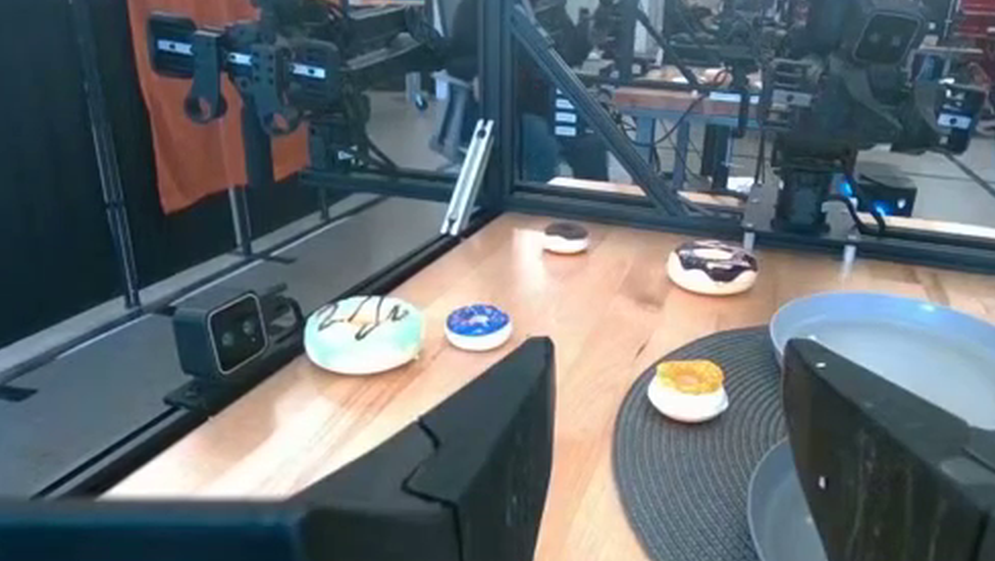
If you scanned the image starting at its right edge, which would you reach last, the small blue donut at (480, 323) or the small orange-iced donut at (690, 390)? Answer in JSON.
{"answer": "the small blue donut"}
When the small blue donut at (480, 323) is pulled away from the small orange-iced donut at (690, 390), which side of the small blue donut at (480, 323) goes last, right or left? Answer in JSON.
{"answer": "right"}
